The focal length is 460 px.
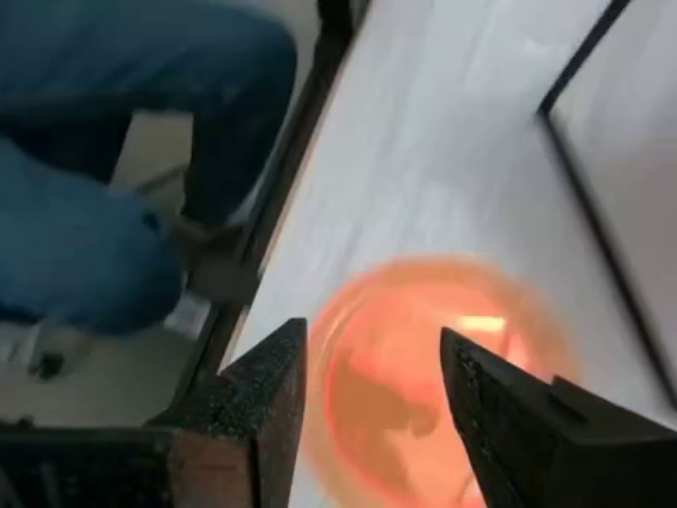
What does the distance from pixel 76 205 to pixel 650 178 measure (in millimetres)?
484

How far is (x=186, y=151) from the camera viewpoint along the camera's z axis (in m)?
1.160

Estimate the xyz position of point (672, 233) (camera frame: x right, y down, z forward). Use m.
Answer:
(0.201, -0.012, 0.280)

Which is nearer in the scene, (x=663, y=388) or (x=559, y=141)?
(x=663, y=388)

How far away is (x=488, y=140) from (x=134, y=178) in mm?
1063

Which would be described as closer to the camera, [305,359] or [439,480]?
[305,359]

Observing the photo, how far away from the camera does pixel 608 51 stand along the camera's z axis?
314 millimetres

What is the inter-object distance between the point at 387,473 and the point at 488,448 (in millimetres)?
186

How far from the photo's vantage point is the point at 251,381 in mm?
73

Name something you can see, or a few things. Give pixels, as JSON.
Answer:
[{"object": "orange divided plate", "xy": [430, 359]}]

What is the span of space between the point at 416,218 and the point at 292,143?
98mm

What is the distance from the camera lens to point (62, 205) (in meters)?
0.446

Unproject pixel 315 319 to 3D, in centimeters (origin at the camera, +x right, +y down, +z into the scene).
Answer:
(-1.4, 3.9, 27.3)

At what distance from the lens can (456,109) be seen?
30.7 centimetres

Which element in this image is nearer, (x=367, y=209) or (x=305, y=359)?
(x=305, y=359)

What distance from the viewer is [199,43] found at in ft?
1.898

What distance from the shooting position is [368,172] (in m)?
0.298

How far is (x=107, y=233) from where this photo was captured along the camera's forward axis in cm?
44.5
